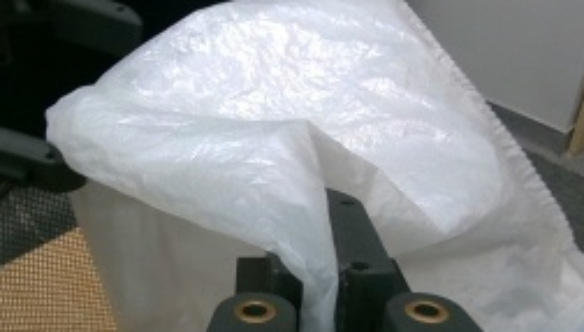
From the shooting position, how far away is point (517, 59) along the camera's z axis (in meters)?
1.544

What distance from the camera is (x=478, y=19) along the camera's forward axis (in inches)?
62.47

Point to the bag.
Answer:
(286, 94)

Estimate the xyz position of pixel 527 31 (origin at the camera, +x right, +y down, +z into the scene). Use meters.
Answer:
(0.661, -0.377, 1.479)

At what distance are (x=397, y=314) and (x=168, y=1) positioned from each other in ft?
5.231

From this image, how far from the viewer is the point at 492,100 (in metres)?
1.680

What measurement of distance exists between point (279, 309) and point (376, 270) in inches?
0.72

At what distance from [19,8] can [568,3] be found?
1450mm

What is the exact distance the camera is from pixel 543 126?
157.1 centimetres

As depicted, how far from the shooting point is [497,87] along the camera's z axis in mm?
1646

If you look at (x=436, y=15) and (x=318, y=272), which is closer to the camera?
(x=318, y=272)

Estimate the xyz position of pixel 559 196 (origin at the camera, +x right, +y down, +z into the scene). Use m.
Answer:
(0.728, 0.084, 1.408)

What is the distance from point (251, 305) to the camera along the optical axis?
7.0 cm

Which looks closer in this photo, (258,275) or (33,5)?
(258,275)

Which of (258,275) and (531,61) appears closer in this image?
(258,275)

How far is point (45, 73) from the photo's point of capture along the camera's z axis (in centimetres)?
144.7

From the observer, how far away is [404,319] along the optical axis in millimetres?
68
